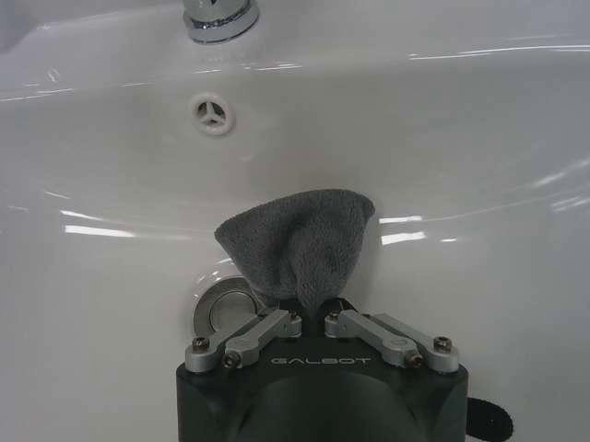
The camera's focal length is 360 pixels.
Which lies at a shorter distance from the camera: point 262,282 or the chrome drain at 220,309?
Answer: point 262,282
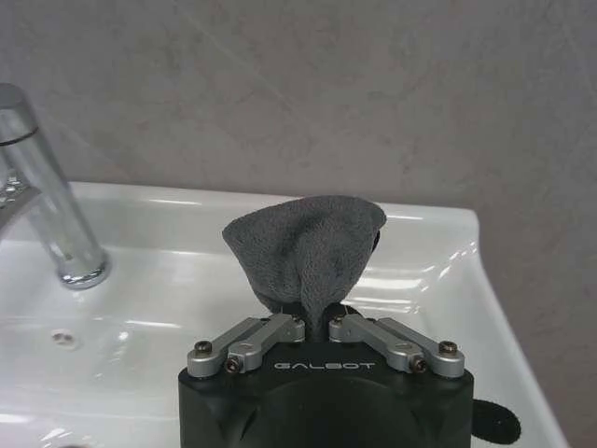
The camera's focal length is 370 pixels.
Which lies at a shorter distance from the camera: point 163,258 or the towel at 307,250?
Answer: the towel at 307,250
